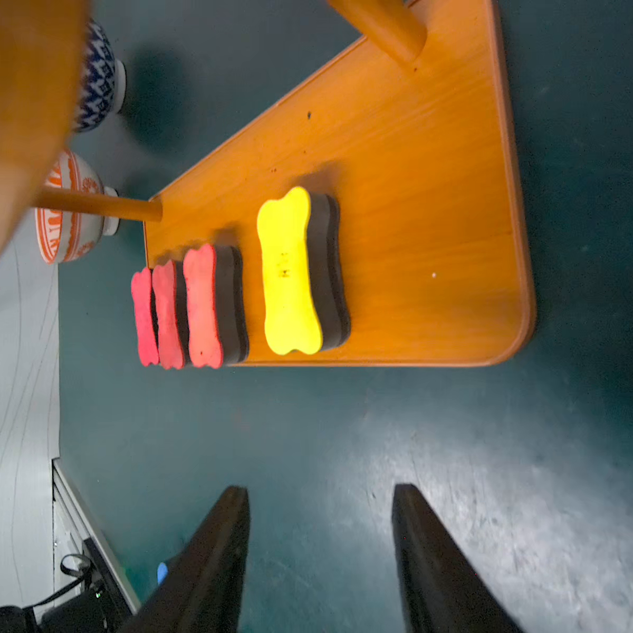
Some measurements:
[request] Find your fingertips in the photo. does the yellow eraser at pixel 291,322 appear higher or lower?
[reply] higher
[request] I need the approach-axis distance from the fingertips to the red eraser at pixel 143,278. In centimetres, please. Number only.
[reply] 19.0
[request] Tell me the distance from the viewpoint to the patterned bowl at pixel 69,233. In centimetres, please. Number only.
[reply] 33.4
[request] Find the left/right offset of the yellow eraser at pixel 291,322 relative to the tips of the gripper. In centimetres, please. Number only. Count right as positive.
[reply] -1.3
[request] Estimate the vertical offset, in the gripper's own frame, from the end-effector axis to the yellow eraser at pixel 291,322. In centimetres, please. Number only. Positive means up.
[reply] 1.0
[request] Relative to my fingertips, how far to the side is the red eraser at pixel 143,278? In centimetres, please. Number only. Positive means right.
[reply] -13.1
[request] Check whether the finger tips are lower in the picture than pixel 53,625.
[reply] no
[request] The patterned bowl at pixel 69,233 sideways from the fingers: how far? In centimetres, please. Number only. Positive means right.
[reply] -23.1
